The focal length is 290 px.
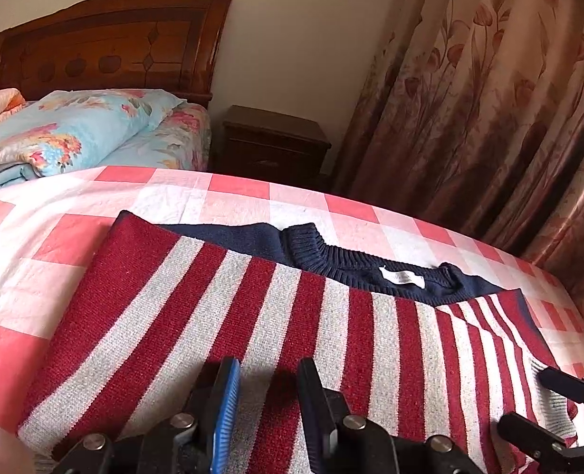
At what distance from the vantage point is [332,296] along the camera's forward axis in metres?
0.168

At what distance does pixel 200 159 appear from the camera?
109.3 centimetres

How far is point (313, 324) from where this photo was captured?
14.8 centimetres

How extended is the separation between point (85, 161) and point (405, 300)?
69.5 centimetres

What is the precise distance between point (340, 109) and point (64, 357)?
162.4 cm

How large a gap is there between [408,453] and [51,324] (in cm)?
17.2

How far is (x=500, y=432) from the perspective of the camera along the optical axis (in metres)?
0.115

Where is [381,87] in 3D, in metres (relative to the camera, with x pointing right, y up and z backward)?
(0.408, 0.689, -1.155)

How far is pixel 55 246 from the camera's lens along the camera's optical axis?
0.155m

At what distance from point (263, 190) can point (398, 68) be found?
1136 mm

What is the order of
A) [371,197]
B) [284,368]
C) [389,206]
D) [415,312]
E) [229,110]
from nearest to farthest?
[284,368] < [415,312] < [389,206] < [371,197] < [229,110]

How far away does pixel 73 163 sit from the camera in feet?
1.628

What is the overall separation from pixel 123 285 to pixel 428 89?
1.066 metres

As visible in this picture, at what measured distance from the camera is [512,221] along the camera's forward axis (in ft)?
1.567

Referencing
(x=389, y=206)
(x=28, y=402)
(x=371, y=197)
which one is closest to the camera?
(x=28, y=402)

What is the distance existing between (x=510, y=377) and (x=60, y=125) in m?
0.875

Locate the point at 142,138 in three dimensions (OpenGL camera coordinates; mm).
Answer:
(-463, 337, -816)

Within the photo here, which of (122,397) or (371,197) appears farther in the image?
(371,197)

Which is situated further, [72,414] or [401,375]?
[401,375]

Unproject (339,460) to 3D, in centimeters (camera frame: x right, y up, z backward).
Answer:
(1.4, -5.7, -6.0)

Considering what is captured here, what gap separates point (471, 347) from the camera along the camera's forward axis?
0.531ft

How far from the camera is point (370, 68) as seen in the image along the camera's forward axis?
1.284 m
